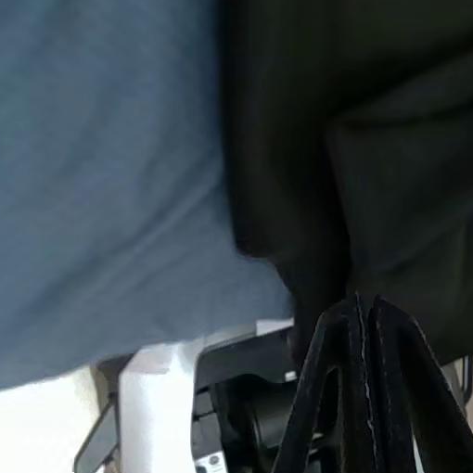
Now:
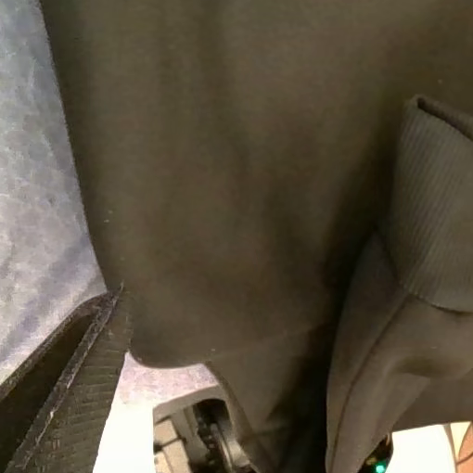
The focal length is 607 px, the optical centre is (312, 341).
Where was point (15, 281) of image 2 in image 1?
[154, 180]
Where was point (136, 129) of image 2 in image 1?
[271, 59]
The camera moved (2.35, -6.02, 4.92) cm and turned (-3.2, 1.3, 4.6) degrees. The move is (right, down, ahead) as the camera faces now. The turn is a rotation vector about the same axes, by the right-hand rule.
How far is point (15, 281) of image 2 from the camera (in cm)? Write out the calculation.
In image 1: (154, 180)
Lens distortion: small
Corrected for the turn = (154, 180) rotated by (3.2, -1.3, -4.6) degrees = (122, 156)
Parallax in y = 156 - 281 = -125 px
Pixels from centre = 156 - 341 = -185 px
Depth = (focal length * move down - pixels from centre * move ahead) / parallax = (607 * (-6.02) - (-185) * 4.92) / (-125) = (-3654.14 - (-910.2)) / (-125) = -2743.94 / (-125) = 22.0 cm
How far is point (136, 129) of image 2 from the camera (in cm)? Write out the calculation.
In image 1: (271, 59)
Lens distortion: small
Corrected for the turn = (271, 59) rotated by (3.2, -1.3, -4.6) degrees = (231, 21)
Parallax in y = 21 - 129 = -108 px
Pixels from centre = 21 - 341 = -320 px
Depth = (focal length * move down - pixels from centre * move ahead) / parallax = (607 * (-6.02) - (-320) * 4.92) / (-108) = (-3654.14 - (-1574.4)) / (-108) = -2079.74 / (-108) = 19.3 cm
